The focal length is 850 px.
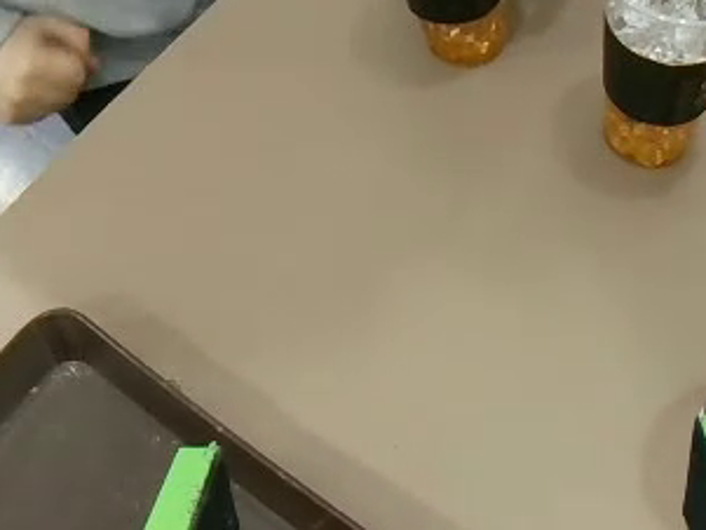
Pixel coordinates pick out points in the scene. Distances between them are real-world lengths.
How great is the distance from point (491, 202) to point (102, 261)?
24.6 cm

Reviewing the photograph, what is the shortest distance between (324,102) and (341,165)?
5.3 centimetres

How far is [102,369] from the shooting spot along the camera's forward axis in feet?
1.579

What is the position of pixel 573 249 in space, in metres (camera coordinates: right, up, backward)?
(0.129, 0.008, -0.487)

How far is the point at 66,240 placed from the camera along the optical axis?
53.4 centimetres

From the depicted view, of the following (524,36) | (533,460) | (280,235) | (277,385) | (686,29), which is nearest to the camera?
(686,29)

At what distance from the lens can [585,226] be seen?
49.2 cm

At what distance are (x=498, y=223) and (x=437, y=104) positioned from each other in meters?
0.099

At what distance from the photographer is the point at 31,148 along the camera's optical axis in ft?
5.605

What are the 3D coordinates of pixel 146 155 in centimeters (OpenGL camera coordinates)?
(-13.9, 7.2, -55.8)

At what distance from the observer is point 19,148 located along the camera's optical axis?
171.3 cm

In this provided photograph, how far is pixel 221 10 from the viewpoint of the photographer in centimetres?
61.3

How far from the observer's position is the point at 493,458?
1.434 feet

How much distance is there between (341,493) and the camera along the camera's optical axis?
43.8 centimetres

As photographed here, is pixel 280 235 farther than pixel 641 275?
Yes

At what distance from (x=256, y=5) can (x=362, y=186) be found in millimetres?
186

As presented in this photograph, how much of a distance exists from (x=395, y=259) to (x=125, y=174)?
19.3cm

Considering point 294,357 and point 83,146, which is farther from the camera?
point 83,146

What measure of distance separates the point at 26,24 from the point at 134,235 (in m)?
0.174

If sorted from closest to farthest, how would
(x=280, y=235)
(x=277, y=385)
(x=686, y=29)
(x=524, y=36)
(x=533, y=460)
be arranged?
(x=686, y=29), (x=533, y=460), (x=277, y=385), (x=280, y=235), (x=524, y=36)

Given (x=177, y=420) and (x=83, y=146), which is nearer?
(x=177, y=420)

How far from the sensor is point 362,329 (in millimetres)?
481

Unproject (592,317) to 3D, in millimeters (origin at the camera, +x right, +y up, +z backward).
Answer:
(134, -31, -466)
